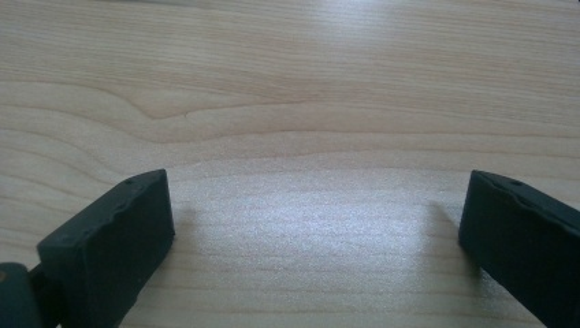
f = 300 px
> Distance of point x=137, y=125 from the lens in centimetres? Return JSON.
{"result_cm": 12}
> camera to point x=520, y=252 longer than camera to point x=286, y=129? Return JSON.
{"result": false}
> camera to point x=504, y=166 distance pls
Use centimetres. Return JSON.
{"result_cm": 11}
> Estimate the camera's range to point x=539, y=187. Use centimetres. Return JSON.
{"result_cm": 11}
